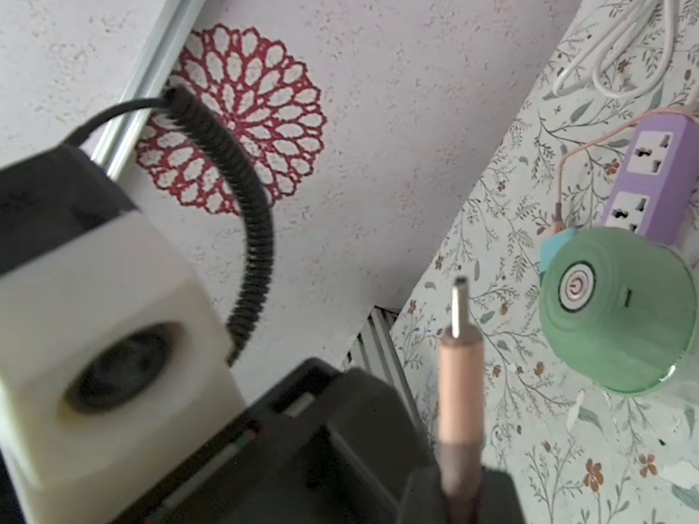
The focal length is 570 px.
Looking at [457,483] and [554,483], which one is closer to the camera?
[457,483]

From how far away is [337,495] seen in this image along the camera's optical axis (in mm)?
154

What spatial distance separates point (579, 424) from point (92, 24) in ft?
1.888

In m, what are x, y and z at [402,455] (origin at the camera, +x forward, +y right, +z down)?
(0.144, 0.014, 0.043)

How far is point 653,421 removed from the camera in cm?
36.6

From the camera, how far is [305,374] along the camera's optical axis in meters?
0.165

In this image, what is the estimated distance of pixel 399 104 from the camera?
0.692m

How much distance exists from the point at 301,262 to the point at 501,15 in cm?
39.1

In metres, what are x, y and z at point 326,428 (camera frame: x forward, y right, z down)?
(0.147, -0.004, 0.037)

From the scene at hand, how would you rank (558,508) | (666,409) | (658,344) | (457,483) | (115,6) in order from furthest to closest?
(115,6)
(558,508)
(666,409)
(658,344)
(457,483)

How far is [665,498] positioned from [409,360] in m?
0.366

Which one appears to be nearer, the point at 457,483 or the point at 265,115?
the point at 457,483

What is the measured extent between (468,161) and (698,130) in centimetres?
38.0

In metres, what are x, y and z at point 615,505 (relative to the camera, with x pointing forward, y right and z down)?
(0.377, 0.182, 0.154)

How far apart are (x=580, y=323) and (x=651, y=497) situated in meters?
0.138

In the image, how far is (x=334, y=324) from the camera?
82.1 cm

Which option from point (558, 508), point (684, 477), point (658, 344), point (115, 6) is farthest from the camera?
point (115, 6)

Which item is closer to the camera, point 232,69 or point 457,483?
point 457,483

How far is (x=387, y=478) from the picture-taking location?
142mm

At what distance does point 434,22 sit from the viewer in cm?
65.1

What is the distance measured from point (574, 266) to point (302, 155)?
44.3cm

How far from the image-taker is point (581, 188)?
1.643 feet

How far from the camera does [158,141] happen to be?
0.667m
